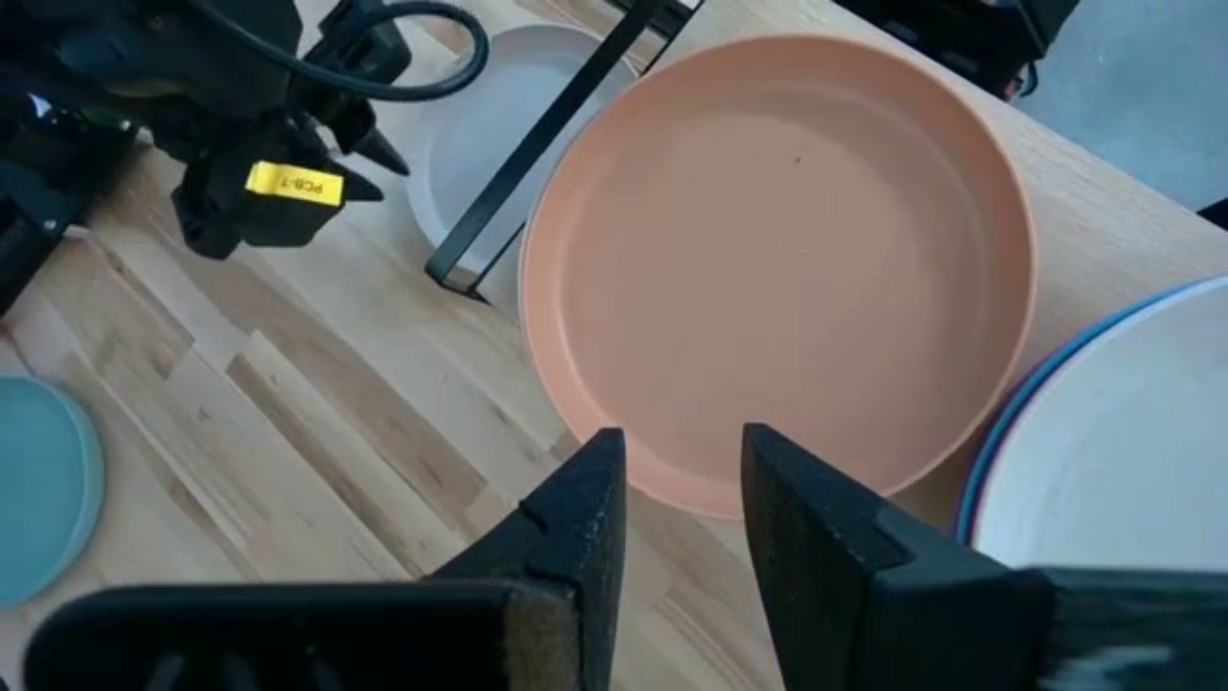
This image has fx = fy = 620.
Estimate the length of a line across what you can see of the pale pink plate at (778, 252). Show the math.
Actual size ≈ 19.3 cm
Edge pixels: (522, 314), (1031, 231)
Apparent size = √((1031 - 522)² + (314 - 231)²) = 516 px
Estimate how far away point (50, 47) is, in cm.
23.3
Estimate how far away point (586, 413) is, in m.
0.260
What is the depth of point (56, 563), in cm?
49.2
